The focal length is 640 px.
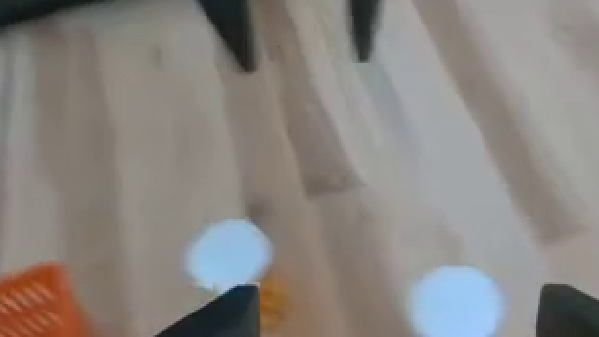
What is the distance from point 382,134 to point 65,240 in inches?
9.45

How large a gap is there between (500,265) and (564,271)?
1.51 inches

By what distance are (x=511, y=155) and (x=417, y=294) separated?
16.2 centimetres

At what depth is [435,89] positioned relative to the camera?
48.0 cm

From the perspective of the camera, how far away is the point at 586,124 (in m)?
0.43

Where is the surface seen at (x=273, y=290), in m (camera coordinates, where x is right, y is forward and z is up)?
(-0.016, 0.390, -0.075)

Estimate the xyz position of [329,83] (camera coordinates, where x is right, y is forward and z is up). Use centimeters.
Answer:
(2.5, 50.4, 6.6)

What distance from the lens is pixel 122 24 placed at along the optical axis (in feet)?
1.95

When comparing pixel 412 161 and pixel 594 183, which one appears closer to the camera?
pixel 594 183

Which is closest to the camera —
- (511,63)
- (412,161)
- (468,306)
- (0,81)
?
(468,306)

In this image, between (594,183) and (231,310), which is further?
(594,183)

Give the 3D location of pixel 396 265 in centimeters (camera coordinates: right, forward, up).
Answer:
(6.2, 39.9, -6.2)

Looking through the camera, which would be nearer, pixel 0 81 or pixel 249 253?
pixel 249 253

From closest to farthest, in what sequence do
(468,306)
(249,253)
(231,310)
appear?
(231,310)
(468,306)
(249,253)

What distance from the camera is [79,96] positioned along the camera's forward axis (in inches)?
21.58

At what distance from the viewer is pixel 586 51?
0.47 meters

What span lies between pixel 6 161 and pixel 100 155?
3.16 inches

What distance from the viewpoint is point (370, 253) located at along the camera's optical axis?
40.8cm

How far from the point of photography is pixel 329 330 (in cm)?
38.2

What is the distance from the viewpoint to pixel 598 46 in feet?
1.56

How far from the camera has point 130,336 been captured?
405 millimetres

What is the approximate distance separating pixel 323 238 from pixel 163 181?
13.4 cm

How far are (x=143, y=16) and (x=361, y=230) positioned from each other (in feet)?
1.02
